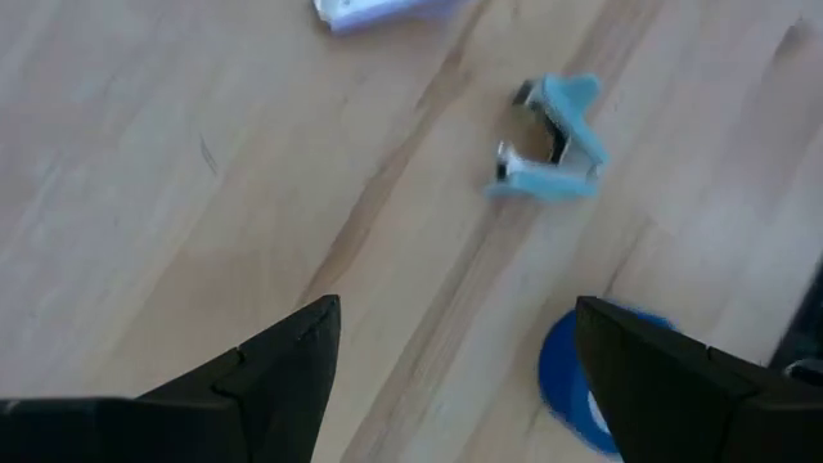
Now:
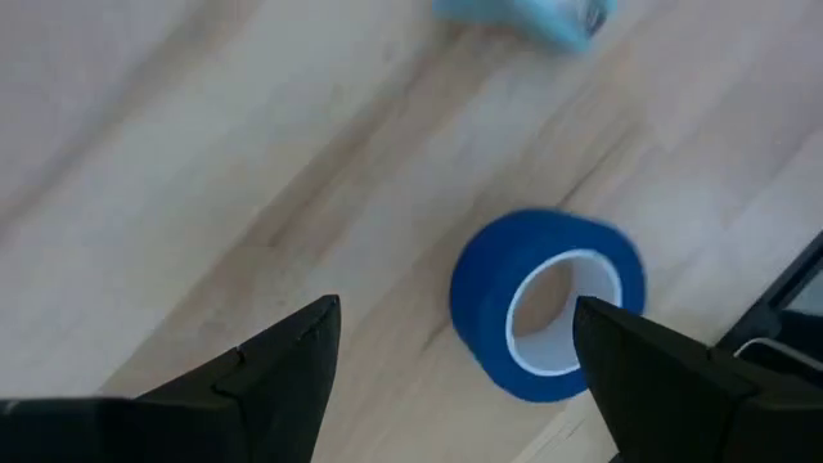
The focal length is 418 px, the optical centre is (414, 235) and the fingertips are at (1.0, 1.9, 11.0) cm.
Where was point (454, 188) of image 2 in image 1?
[524, 303]
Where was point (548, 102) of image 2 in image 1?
[575, 231]
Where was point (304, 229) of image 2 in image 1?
[428, 362]
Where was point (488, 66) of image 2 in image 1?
[526, 222]
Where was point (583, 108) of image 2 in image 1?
[601, 226]
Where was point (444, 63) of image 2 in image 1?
[496, 228]
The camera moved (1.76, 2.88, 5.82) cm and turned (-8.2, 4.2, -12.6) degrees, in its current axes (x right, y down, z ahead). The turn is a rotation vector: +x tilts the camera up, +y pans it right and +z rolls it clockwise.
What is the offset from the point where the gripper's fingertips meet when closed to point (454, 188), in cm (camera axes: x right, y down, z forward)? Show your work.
In image 1: (524, 303)
Lens distortion: small
With the camera's turn undone = (524, 303) rotated by (8.2, -4.2, 12.6) degrees = (480, 261)
Disparity in y = 261 - 188 = 73 px
Pixels from centre = 261 - 235 = 26 px
Depth = (focal length · move down - pixels from centre · move ahead) / disparity = (418 · 2.88 - 26 · 5.82) / 73 = (1203.84 - 151.32) / 73 = 1052.52 / 73 = 14.4 cm
Right of the camera = (x - centre x) · depth / focal length = (454 - 414) · 14.4 / 418 = 1.4 cm
Down from the camera = (y - centre y) · depth / focal length = (188 - 235) · 14.4 / 418 = -1.6 cm
Offset = (right, down, depth) - fingertips = (1.4, -1.6, 14.4) - (1.0, 1.9, 11.0) = (0.4, -3.5, 3.4) cm
Between the fingers? no
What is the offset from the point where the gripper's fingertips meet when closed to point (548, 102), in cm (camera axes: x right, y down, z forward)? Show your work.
In image 1: (575, 231)
Lens distortion: small
With the camera's turn undone = (575, 231) rotated by (8.2, -4.2, 12.6) degrees = (545, 203)
Disparity in y = 203 - 102 = 101 px
Pixels from centre = 203 - 235 = -32 px
Depth = (focal length · move down - pixels from centre · move ahead) / disparity = (418 · 2.88 - (-32) · 5.82) / 101 = (1203.84 - (-186.24)) / 101 = 1390.08 / 101 = 13.8 cm
Right of the camera = (x - centre x) · depth / focal length = (548 - 414) · 13.8 / 418 = 4.4 cm
Down from the camera = (y - centre y) · depth / focal length = (102 - 235) · 13.8 / 418 = -4.4 cm
Offset = (right, down, depth) - fingertips = (4.4, -4.4, 13.8) - (1.0, 1.9, 11.0) = (3.4, -6.3, 2.8) cm
Between the fingers? no
